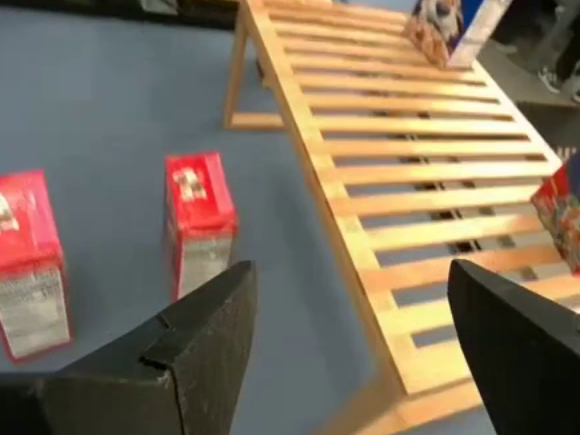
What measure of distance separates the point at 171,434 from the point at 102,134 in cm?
48.7

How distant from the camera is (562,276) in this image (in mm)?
292

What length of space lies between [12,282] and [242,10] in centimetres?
32.3

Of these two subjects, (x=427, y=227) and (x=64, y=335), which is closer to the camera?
(x=427, y=227)

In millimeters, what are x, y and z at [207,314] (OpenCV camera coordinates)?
(-14, 17, 78)

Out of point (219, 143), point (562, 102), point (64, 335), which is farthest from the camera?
point (562, 102)

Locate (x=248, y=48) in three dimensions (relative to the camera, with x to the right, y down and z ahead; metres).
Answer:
(-0.063, -0.261, 0.672)

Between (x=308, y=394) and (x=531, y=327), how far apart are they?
333 millimetres

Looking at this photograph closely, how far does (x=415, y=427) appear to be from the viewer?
0.375m

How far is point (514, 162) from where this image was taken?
377 millimetres

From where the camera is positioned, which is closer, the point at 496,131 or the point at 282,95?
the point at 282,95

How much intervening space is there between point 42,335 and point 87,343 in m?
0.040

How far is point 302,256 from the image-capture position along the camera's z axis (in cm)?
46.0

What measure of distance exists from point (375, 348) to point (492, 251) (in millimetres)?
119

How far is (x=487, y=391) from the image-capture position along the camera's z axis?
8.6 cm

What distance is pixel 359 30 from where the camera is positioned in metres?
0.452

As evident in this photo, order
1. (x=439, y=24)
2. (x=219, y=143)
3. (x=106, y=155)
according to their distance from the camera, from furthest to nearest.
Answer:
1. (x=219, y=143)
2. (x=106, y=155)
3. (x=439, y=24)

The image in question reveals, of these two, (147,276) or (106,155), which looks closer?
(147,276)

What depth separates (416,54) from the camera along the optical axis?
0.441 meters

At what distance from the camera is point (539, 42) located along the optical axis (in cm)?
311.5

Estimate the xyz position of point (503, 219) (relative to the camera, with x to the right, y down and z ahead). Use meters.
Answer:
(0.160, 0.001, 0.314)

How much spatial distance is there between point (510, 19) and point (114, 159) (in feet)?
11.549

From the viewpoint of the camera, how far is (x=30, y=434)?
0.125 ft
